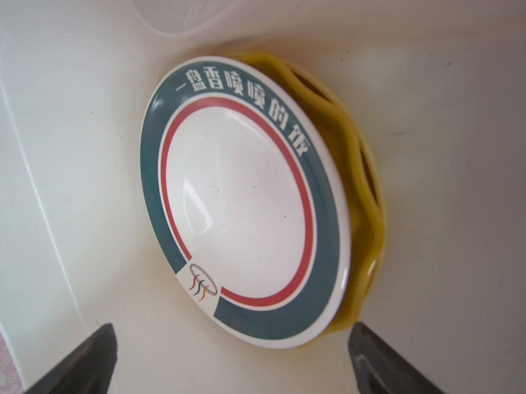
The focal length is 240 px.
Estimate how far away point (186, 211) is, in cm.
19.8
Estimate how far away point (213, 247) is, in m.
0.189
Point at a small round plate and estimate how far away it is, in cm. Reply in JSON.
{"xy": [244, 188], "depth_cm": 15.0}
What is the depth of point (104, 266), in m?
0.220
